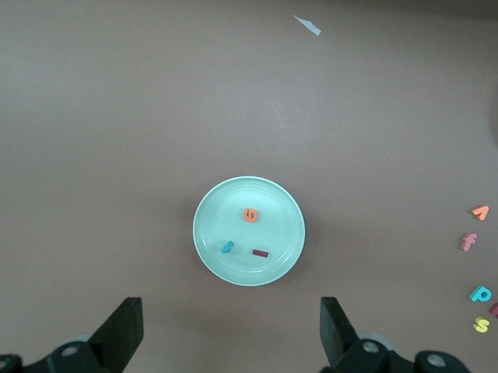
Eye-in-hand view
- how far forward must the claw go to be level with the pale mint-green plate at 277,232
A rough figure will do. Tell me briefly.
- Around 38 centimeters forward.
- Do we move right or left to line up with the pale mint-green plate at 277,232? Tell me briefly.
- Right, as far as I can tell.
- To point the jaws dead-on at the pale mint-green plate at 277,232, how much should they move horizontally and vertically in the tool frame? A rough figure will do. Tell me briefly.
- Move 6 centimeters right and 5 centimeters down.
